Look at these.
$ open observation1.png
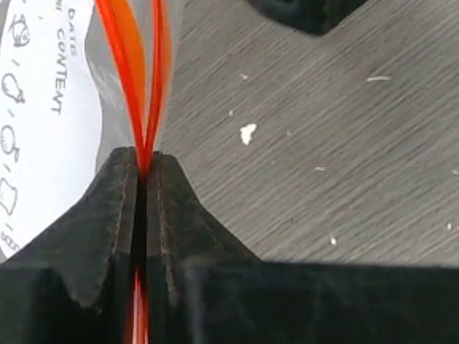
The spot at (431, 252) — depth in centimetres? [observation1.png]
Approximately 29.0 centimetres.

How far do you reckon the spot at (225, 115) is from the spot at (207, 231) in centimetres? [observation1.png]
Approximately 21.3 centimetres.

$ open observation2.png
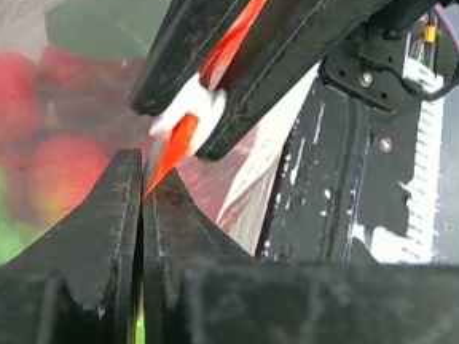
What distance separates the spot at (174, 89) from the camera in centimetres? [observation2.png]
Approximately 12.1 centimetres.

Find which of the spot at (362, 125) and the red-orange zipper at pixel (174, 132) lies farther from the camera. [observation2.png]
The spot at (362, 125).

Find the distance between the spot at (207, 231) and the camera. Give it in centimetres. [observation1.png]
Approximately 9.8 centimetres.

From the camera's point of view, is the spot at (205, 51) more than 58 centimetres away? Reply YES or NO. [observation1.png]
NO.

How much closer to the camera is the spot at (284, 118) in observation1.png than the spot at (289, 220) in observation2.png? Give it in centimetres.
14.9 centimetres.

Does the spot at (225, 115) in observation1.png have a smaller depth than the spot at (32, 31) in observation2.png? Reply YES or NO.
YES.

